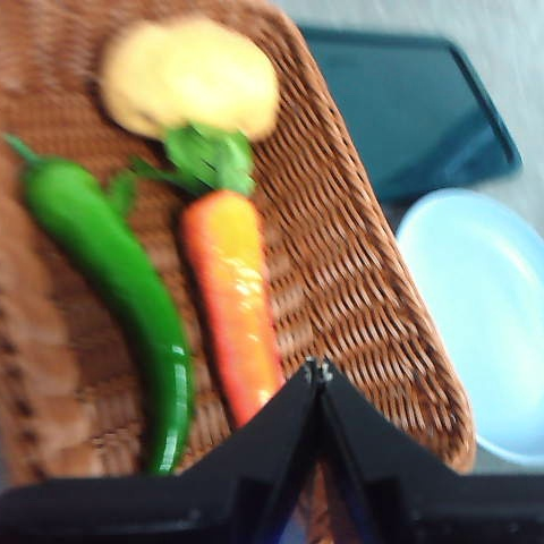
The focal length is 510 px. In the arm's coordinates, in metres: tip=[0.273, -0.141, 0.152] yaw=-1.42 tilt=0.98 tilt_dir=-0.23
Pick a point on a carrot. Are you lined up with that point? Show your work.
Carrot: at (231, 299)
Spot straight below the gripper: (187, 455)
Offset right in the image ~ 0.009 m
Offset up in the image ~ 0.070 m
Image right, in the arm's axes = (cos(yaw), sin(yaw)) = (cos(-1.42), sin(-1.42)) = (0.150, -0.989)
Image up, in the arm's axes = (-sin(yaw), cos(yaw)) = (0.989, 0.150)
Move = offset right * image right + offset up * image up = 0.009 * (0.150, -0.989) + 0.070 * (0.989, 0.150) = (0.071, 0.002) m
Target = tip + move = (0.273, -0.141) + (0.071, 0.002) = (0.344, -0.139) m
Distance to move = sqrt(0.071**2 + 0.002**2) = 0.071 m
Lined up (within 0.02 m)? 0.071 >= 0.02, so no
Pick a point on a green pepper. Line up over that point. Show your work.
Green pepper: at (118, 289)
Spot straight below the gripper: (187, 455)
Offset right in the image ~ -0.042 m
Offset up in the image ~ 0.064 m
Image right, in the arm's axes = (cos(yaw), sin(yaw)) = (cos(-1.42), sin(-1.42)) = (0.150, -0.989)
Image up, in the arm's axes = (-sin(yaw), cos(yaw)) = (0.989, 0.150)
Move = offset right * image right + offset up * image up = -0.042 * (0.150, -0.989) + 0.064 * (0.989, 0.150) = (0.057, 0.051) m
Target = tip + move = (0.273, -0.141) + (0.057, 0.051) = (0.330, -0.090) m
Distance to move = sqrt(0.057**2 + 0.051**2) = 0.076 m
Lined up already (within 0.02 m)? 0.076 >= 0.02, so no
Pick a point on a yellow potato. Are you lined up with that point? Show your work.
Yellow potato: at (190, 74)
Spot straight below the gripper: (187, 455)
Offset right in the image ~ -0.034 m
Offset up in the image ~ 0.165 m
Image right, in the arm's axes = (cos(yaw), sin(yaw)) = (cos(-1.42), sin(-1.42)) = (0.150, -0.989)
Image up, in the arm's axes = (-sin(yaw), cos(yaw)) = (0.989, 0.150)
Move = offset right * image right + offset up * image up = -0.034 * (0.150, -0.989) + 0.165 * (0.989, 0.150) = (0.158, 0.058) m
Target = tip + move = (0.273, -0.141) + (0.158, 0.058) = (0.431, -0.083) m
Distance to move = sqrt(0.158**2 + 0.058**2) = 0.168 m
Lined up (within 0.02 m)? 0.168 >= 0.02, so no
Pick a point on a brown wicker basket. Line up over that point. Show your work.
Brown wicker basket: at (366, 285)
Spot straight below the gripper: (187, 455)
Offset right in the image ~ 0.082 m
Offset up in the image ~ 0.093 m
Image right, in the arm's axes = (cos(yaw), sin(yaw)) = (cos(-1.42), sin(-1.42)) = (0.150, -0.989)
Image up, in the arm's axes = (-sin(yaw), cos(yaw)) = (0.989, 0.150)
Move = offset right * image right + offset up * image up = 0.082 * (0.150, -0.989) + 0.093 * (0.989, 0.150) = (0.104, -0.067) m
Target = tip + move = (0.273, -0.141) + (0.104, -0.067) = (0.377, -0.208) m
Distance to move = sqrt(0.104**2 + (-0.067)**2) = 0.124 m
Lined up already (within 0.02 m)? 0.124 >= 0.02, so no
